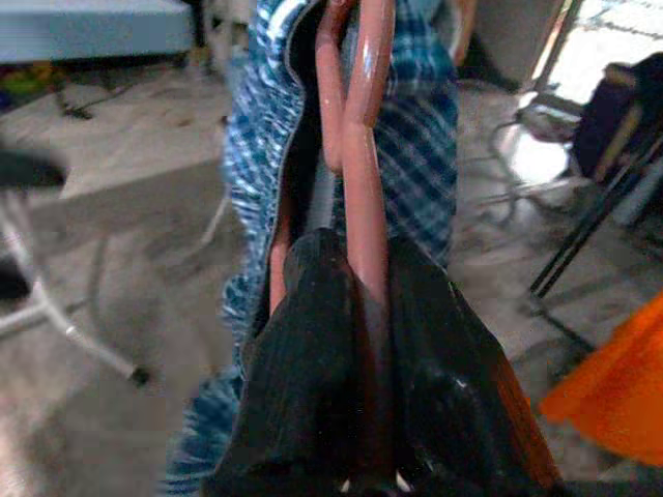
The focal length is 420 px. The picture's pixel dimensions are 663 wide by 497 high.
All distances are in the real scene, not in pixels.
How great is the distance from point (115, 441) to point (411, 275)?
907 mm

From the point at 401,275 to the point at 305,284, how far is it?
17mm

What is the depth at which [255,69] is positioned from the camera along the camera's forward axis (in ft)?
0.48

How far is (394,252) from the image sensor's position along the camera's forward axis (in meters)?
0.08

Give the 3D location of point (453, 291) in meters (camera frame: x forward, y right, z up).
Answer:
(0.070, 0.020, -0.008)

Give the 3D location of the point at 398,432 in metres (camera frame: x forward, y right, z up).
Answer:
(0.065, 0.010, -0.029)

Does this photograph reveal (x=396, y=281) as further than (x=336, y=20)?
No

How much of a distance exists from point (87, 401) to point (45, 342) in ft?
0.57

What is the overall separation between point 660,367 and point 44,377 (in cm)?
107.9

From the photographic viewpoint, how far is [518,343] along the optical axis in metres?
1.04

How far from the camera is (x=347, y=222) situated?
0.08m

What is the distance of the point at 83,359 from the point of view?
2.847 ft

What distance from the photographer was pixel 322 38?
4.58 inches

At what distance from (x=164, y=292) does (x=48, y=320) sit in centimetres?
24.4

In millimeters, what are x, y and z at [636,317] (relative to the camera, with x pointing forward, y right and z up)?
(659, 482, -116)

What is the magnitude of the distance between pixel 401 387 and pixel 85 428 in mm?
933

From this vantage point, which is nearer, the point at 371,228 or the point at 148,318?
the point at 371,228

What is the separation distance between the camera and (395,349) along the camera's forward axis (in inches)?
2.62

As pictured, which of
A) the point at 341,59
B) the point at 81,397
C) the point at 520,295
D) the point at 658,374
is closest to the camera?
the point at 341,59

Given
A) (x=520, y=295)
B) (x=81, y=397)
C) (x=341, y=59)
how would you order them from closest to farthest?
(x=341, y=59), (x=81, y=397), (x=520, y=295)

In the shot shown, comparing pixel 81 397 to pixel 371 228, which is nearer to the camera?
pixel 371 228

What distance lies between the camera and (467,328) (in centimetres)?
6.3

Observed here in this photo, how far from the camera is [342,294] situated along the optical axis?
6.8 cm
